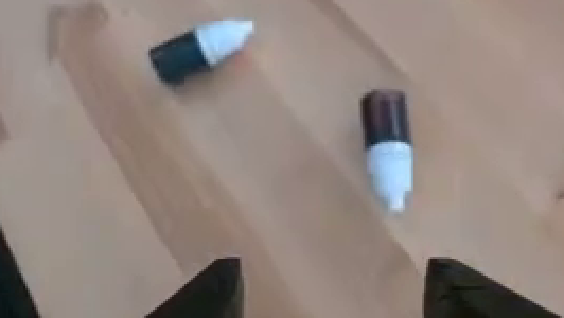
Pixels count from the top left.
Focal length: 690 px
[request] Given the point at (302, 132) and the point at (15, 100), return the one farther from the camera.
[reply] point at (15, 100)
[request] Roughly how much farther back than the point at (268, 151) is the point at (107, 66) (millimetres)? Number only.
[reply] 45
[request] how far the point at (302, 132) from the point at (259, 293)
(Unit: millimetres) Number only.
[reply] 71
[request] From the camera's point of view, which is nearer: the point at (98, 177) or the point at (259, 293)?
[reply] point at (259, 293)
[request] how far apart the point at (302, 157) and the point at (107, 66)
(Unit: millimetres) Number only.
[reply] 117
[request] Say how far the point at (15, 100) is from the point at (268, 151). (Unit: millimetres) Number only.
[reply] 142
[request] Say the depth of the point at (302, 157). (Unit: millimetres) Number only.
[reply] 291
